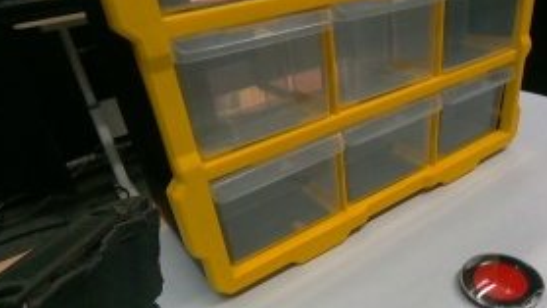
Because of the red disc, which side of the frame is the risky lane, right or left?
(a) left
(b) right
(b)
If the hand sits mid-frame, which side of it, left or right, has more room to spare because of the red disc?
(a) left
(b) right
(a)
